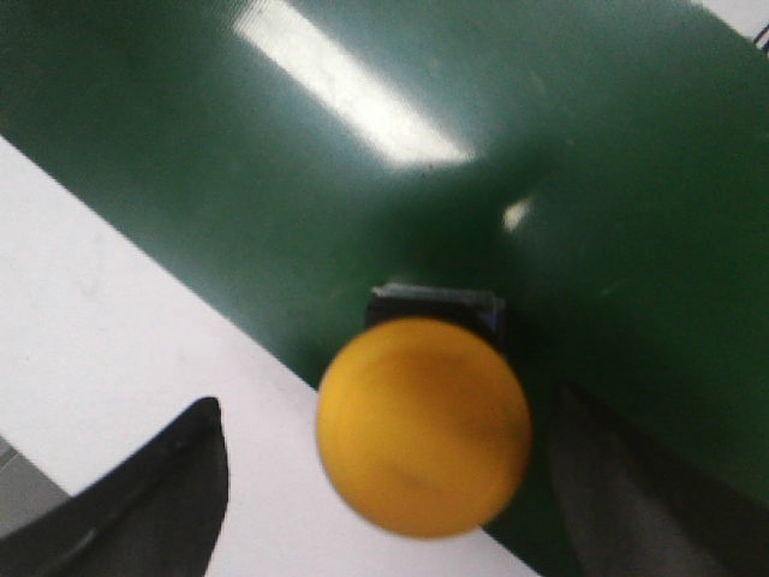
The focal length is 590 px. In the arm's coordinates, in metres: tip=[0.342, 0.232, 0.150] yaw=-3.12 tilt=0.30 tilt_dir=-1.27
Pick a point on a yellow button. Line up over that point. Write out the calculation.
Yellow button: at (425, 423)
Spot straight below the gripper: (396, 437)
Error right in the image ≈ 0.006 m
Error up in the image ≈ 0.008 m
Image right, in the arm's axes = (cos(yaw), sin(yaw)) = (cos(-3.12), sin(-3.12)) = (-1.000, -0.022)
Image up, in the arm's axes = (-sin(yaw), cos(yaw)) = (0.022, -1.000)
Move = error right × image right + error up × image up = 0.006 × (-1.000, -0.022) + 0.008 × (0.022, -1.000) = (-0.006, -0.008) m
Target = tip + move = (0.342, 0.232) + (-0.006, -0.008) = (0.336, 0.224) m
Distance to move = √((-0.006)² + (-0.008)²) = 0.010 m
Lined up already (within 0.02 m)? 0.010 < 0.02, so yes
